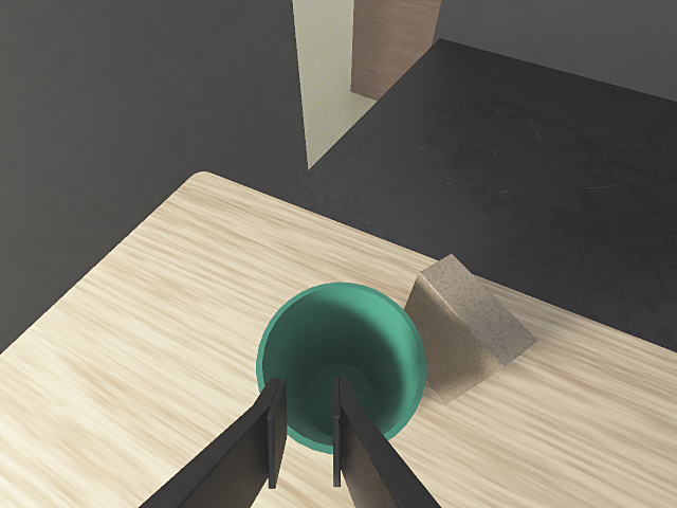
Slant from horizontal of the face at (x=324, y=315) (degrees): 83
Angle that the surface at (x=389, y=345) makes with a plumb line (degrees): 7
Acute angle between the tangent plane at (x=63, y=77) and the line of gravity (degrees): 0
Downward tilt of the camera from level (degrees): 56
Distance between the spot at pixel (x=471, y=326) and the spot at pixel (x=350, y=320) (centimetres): 7.1
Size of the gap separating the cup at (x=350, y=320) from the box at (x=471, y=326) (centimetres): 2.5
